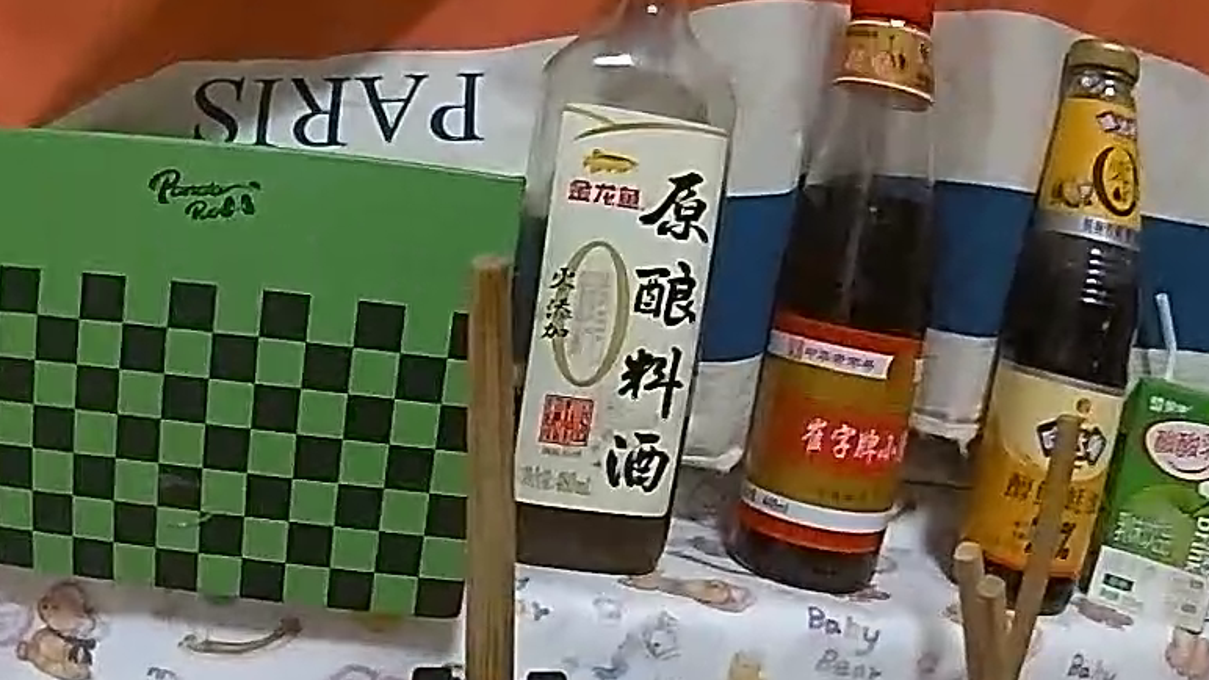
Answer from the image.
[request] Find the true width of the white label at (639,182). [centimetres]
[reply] Best guess: 5.7 centimetres.
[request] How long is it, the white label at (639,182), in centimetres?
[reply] Around 13.8 centimetres, longest side.
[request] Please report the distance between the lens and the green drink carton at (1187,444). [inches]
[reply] It's 13.8 inches away.
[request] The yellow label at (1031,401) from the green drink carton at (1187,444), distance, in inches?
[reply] About 3.9 inches.
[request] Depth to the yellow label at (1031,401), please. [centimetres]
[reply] Close to 34.6 centimetres.
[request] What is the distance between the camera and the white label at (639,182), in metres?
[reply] Approximately 0.312 metres.
